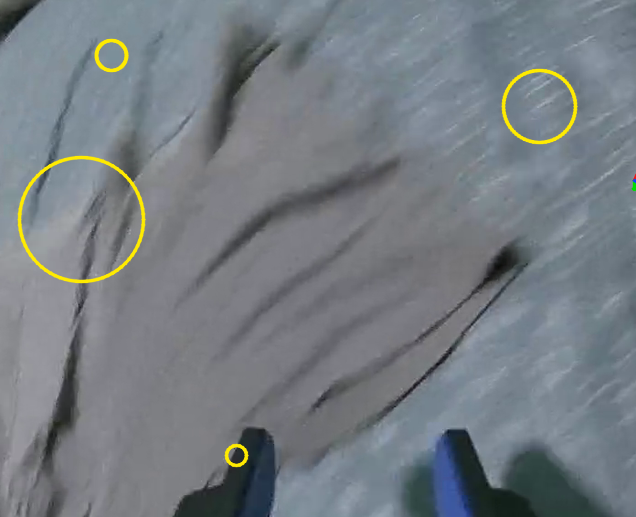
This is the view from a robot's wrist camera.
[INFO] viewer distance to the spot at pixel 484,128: 8.0 in
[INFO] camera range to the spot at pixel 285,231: 9.2 in
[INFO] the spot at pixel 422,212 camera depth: 7.9 in
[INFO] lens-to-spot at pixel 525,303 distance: 6.4 in
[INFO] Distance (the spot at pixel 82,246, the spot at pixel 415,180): 8.3 in
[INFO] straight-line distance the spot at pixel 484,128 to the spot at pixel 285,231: 3.5 in
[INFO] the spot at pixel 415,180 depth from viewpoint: 8.2 in
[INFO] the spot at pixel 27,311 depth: 13.0 in
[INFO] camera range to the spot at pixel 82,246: 12.6 in
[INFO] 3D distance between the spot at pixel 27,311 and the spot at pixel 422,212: 10.4 in
